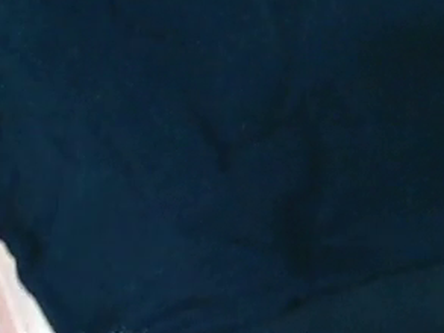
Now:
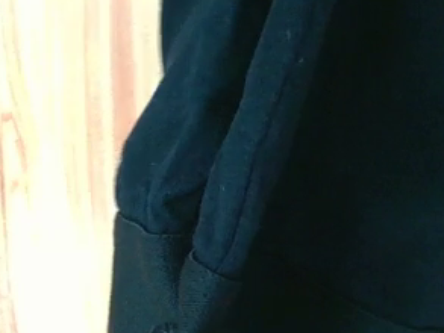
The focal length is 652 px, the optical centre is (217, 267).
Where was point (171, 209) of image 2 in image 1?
moved
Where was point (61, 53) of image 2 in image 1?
out of view
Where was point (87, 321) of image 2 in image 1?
out of view
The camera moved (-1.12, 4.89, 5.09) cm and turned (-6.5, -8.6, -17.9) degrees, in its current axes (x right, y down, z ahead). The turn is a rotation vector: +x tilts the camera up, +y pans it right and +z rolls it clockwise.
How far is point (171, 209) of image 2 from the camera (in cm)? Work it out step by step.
In image 1: it moved, so can't triangulate
Depth ≈ 14.4 cm
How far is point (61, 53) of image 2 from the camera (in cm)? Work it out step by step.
In image 1: out of view, so can't triangulate
Depth ≈ 21.8 cm
